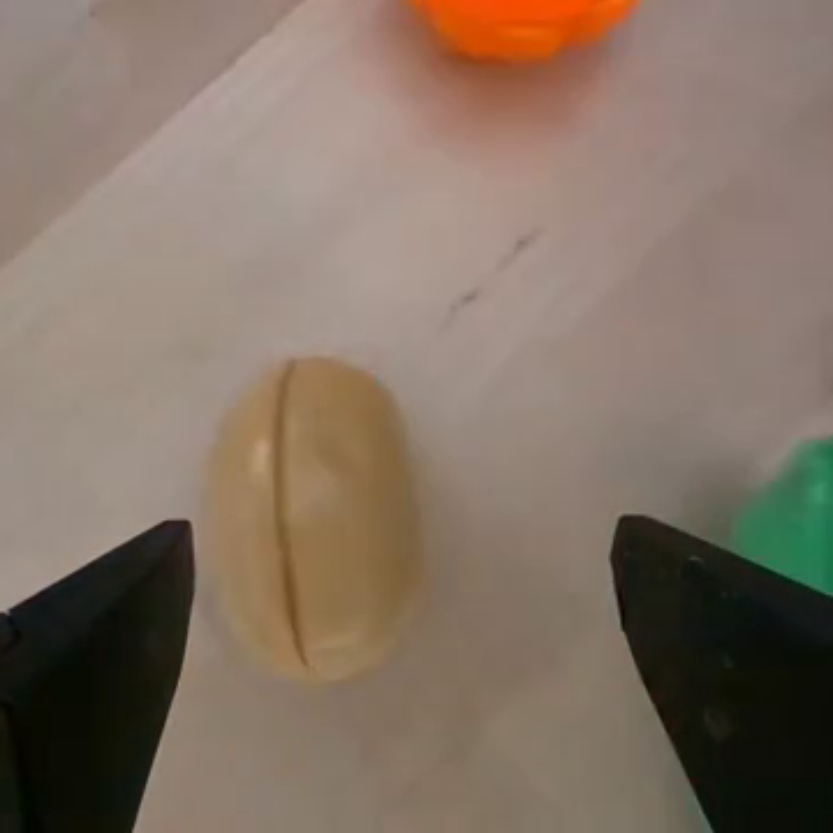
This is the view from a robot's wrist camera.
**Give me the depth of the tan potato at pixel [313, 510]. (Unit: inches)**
It's 4.5 inches away.

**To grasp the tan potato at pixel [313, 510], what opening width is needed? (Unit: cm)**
About 3.5 centimetres.

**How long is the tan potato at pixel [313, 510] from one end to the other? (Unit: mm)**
It measures roughly 51 millimetres.

